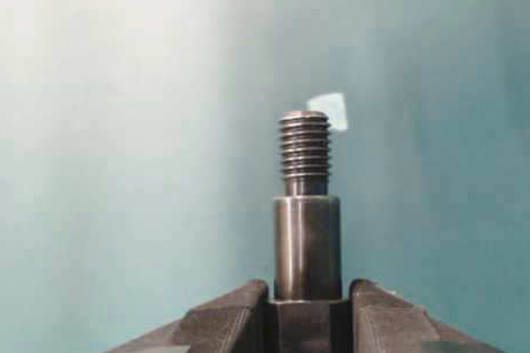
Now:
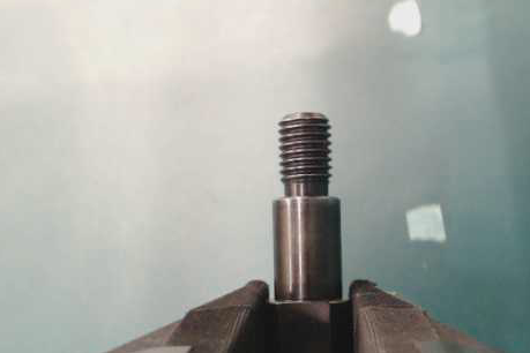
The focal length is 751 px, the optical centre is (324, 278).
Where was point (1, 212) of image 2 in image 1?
out of view
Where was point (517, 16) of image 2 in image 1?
out of view
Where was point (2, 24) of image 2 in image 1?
out of view
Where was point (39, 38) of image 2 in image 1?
out of view
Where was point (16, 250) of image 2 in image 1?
out of view
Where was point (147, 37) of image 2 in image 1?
out of view
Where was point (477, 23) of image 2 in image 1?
out of view
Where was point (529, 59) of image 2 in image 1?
out of view
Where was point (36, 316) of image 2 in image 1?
out of view
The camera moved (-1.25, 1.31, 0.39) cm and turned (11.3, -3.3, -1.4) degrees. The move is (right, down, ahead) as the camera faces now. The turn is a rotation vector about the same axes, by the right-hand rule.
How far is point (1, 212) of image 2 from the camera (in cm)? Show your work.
Same point in image 1: out of view, so can't triangulate
Depth: about 25.2 cm
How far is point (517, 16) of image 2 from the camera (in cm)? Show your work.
Same point in image 1: out of view, so can't triangulate
Depth: about 24.2 cm
